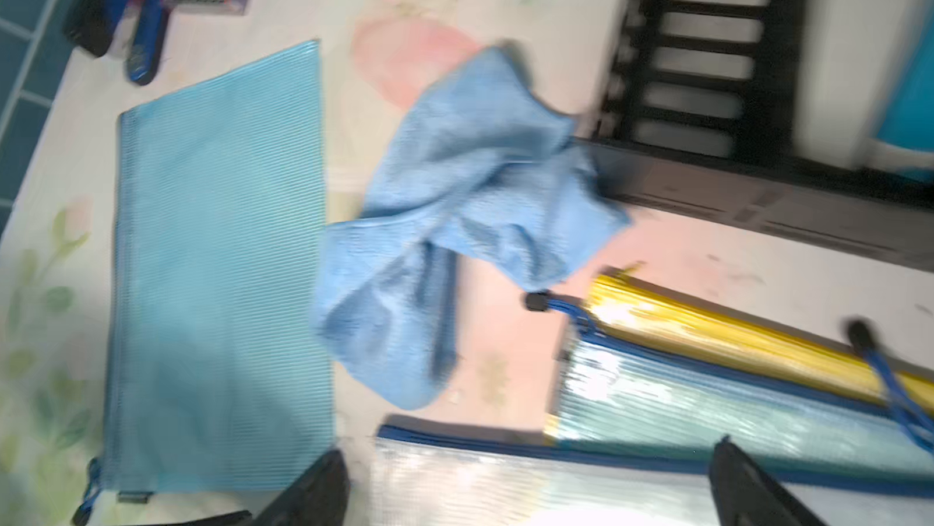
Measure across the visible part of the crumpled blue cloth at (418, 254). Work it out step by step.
Physical size ≈ 22.9 cm
Opposite edges: (322, 341), (571, 118)
Size in pixels = sqrt((571 - 322)^2 + (341 - 118)^2) = 334 px
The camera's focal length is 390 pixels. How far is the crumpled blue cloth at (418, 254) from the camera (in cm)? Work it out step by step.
Depth = focal length * physical size / size in pixels = 390 * 22.9 / 334 = 26.7 cm
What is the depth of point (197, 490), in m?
0.321
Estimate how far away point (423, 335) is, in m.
0.264
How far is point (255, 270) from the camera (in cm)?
33.9
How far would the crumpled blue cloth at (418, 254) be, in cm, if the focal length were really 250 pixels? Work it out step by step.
Depth = focal length * physical size / size in pixels = 250 * 22.9 / 334 = 17.1 cm
